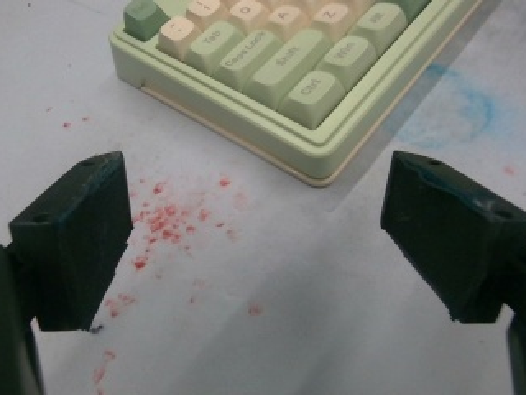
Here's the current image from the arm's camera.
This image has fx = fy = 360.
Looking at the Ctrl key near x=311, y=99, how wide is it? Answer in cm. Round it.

2 centimetres

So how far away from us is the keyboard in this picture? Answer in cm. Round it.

14 centimetres

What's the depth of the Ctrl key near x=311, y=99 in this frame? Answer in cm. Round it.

13 centimetres

